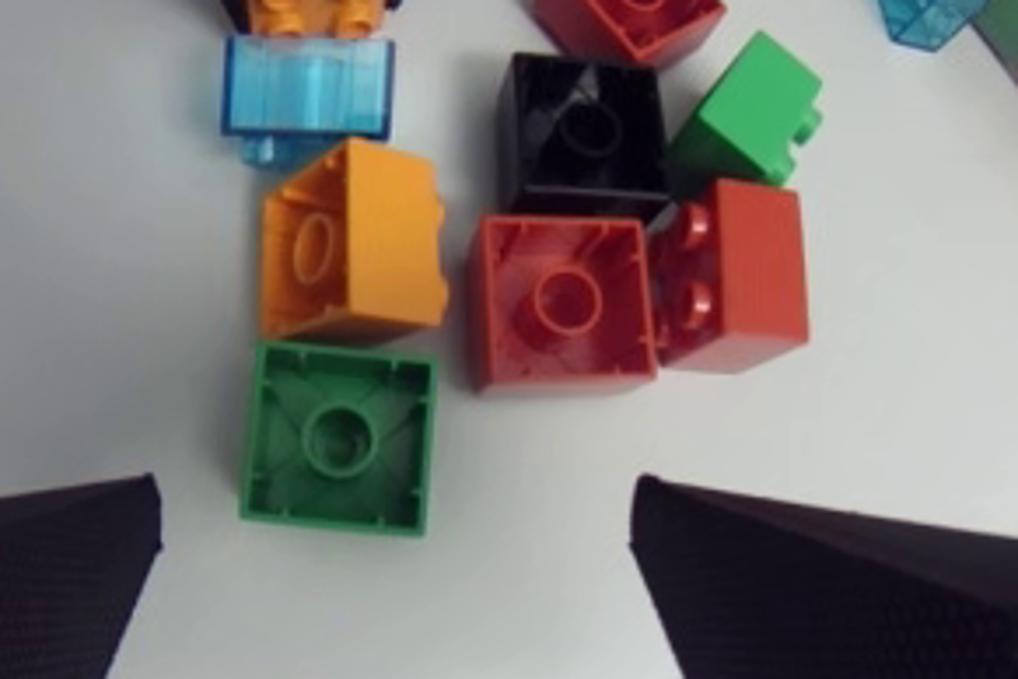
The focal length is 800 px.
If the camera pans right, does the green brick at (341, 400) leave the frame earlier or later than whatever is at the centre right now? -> Earlier.
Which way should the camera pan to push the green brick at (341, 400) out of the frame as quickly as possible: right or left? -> Right.
